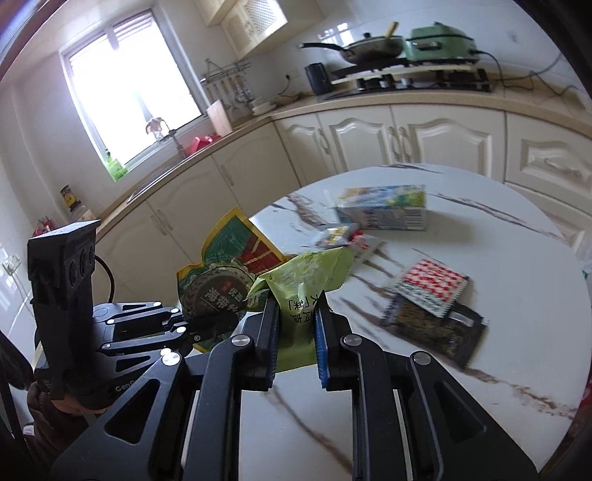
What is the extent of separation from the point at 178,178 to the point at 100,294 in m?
0.82

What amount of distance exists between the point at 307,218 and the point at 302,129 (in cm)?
92.5

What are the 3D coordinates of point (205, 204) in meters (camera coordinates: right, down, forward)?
(-0.492, -0.191, 1.195)

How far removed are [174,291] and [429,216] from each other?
1371 mm

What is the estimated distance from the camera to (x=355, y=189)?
11.80 inches

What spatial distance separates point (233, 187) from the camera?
1.26m

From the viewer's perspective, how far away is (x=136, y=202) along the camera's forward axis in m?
0.96

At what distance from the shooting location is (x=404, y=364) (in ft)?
0.22

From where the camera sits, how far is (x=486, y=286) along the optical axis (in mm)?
159

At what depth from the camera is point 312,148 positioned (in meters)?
1.16

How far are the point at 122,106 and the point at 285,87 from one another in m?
1.38

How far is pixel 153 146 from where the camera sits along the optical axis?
138.0 centimetres

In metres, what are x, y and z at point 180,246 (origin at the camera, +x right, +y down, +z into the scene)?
(-0.641, 0.044, 1.177)

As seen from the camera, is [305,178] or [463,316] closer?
[463,316]

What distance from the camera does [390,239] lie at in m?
0.26

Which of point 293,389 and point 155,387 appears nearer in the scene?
point 155,387

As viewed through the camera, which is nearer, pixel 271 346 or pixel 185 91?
pixel 271 346
